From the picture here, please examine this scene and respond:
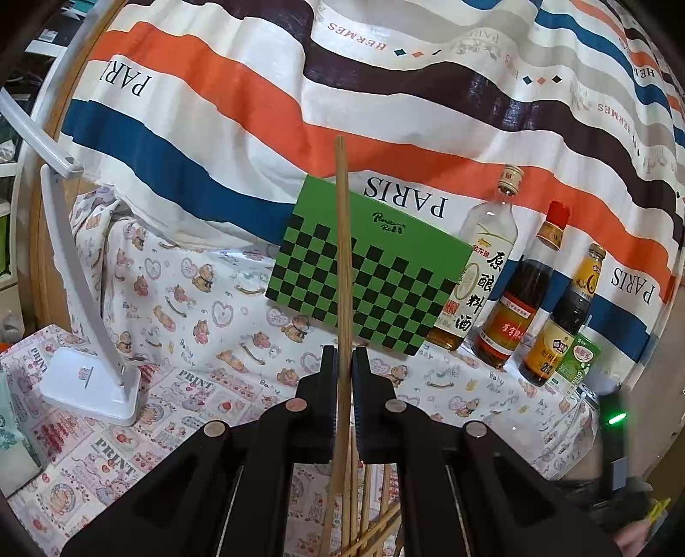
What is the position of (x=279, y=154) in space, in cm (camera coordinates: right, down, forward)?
(-7.1, -15.3, 27.3)

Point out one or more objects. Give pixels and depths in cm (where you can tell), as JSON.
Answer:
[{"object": "wooden chopstick", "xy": [343, 257]}, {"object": "small green carton", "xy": [576, 369]}, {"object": "green checkered box", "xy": [368, 279], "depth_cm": 24.6}]

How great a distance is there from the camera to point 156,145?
22.8cm

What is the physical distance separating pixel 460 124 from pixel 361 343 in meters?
0.30

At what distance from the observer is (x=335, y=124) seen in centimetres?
26.7

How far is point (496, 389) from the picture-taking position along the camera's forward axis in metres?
0.30

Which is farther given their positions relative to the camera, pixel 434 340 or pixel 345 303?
pixel 434 340

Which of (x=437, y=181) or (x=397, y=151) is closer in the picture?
(x=397, y=151)

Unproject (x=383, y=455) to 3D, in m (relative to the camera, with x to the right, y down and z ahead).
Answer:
(0.012, 0.049, 0.064)

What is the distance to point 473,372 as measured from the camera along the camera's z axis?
293mm

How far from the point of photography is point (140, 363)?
0.27m

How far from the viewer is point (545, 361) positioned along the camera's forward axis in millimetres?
302

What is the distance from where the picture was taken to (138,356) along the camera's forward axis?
1.048 feet

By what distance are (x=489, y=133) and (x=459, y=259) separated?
234 millimetres

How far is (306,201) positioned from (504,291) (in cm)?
28.8

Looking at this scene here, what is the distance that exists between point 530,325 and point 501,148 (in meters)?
0.28

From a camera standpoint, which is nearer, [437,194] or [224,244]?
[224,244]

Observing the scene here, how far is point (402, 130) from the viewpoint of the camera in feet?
0.85
